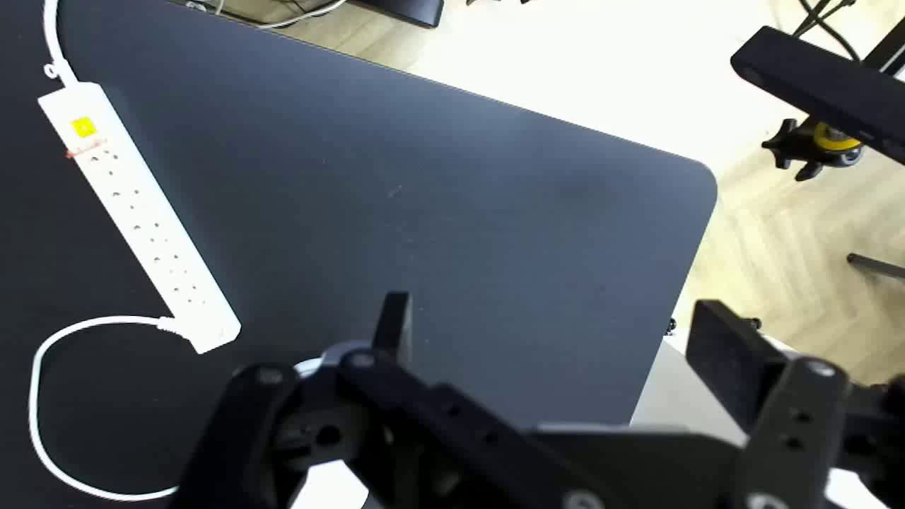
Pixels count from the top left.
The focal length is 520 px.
The power strip at pixel [80, 112] — real length? (in millimetres)
Approximately 325 mm.
Would you mind estimating how wide the power strip at pixel [80, 112] is? (in millimetres)
Approximately 64 mm.
